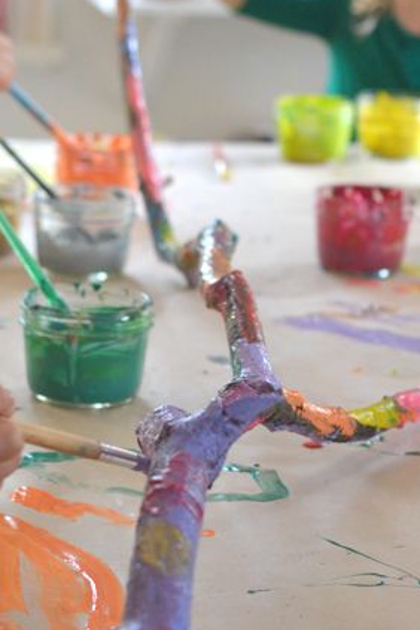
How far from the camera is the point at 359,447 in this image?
3.91 feet

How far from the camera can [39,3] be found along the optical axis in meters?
3.80

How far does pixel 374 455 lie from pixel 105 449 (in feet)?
1.03

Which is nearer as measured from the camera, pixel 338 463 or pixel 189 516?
pixel 189 516

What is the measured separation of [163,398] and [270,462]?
16cm

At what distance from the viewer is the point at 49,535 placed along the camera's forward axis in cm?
101

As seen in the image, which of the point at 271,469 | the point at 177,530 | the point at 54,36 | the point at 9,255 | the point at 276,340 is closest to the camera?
the point at 177,530

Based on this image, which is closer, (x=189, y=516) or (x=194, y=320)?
(x=189, y=516)

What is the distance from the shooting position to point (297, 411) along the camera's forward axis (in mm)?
1134

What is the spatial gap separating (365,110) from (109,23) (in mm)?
1607

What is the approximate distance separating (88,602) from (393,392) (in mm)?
462

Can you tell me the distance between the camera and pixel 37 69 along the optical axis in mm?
3840

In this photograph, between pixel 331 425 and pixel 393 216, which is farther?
pixel 393 216

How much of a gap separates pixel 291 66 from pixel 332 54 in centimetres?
106

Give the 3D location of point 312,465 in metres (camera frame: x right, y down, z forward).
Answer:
(0.07, 0.11, 1.15)

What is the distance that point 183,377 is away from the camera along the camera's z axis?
1330mm

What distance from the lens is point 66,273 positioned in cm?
163

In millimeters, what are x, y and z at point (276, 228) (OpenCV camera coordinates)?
(78, -102, 1891)

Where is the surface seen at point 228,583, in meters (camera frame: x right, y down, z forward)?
(0.01, 0.16, 0.94)

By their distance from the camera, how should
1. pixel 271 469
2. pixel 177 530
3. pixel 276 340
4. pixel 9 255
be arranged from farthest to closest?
pixel 9 255
pixel 276 340
pixel 271 469
pixel 177 530

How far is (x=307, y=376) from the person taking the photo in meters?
1.34

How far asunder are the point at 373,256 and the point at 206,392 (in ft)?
1.45

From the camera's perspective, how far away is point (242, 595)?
0.93 metres
